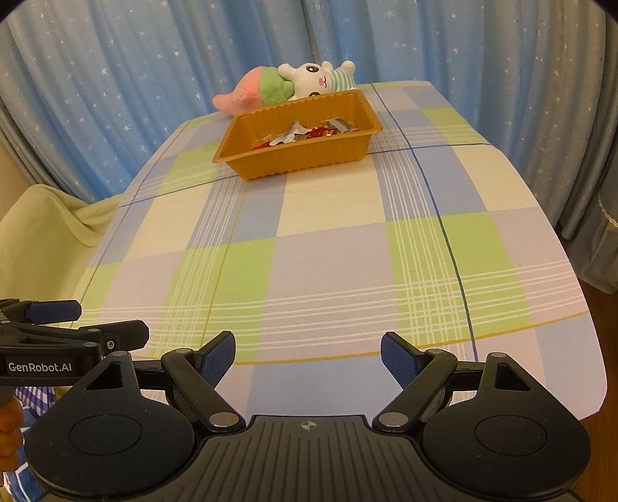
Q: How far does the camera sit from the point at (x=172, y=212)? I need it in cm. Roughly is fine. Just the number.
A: 49
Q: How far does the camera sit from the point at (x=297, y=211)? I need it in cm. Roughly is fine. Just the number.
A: 41
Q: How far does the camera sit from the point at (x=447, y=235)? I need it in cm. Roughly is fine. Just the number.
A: 33
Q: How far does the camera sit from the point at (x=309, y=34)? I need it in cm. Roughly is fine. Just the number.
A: 64
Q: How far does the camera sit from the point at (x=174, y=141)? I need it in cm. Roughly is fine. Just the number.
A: 73
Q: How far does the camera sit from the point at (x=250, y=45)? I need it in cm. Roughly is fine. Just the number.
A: 72
